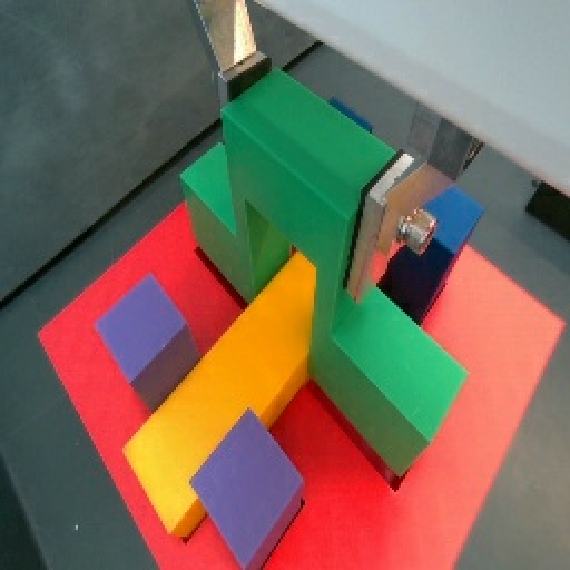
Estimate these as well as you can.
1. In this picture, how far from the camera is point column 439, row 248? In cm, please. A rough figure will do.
17
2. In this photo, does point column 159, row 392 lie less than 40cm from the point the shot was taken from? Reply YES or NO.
YES
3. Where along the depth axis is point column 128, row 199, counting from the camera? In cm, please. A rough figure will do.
33
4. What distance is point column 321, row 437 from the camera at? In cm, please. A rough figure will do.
18
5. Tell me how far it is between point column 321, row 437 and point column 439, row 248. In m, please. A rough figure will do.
0.09
